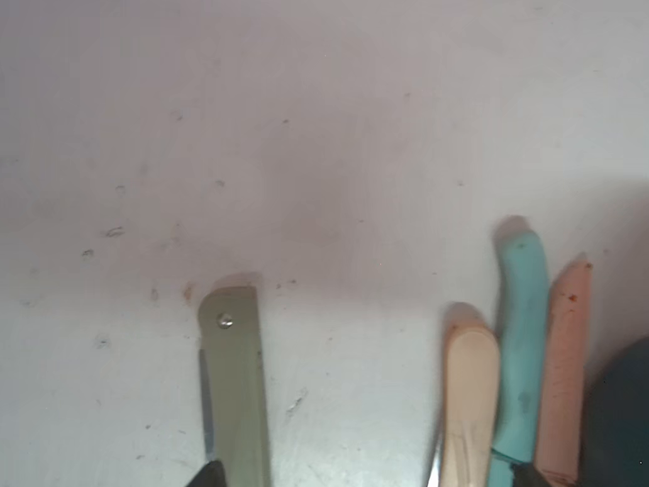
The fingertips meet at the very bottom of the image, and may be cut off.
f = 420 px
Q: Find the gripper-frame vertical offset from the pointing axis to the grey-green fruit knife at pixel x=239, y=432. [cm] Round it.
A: down 5cm
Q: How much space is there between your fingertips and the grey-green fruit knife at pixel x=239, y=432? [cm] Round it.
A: 8cm
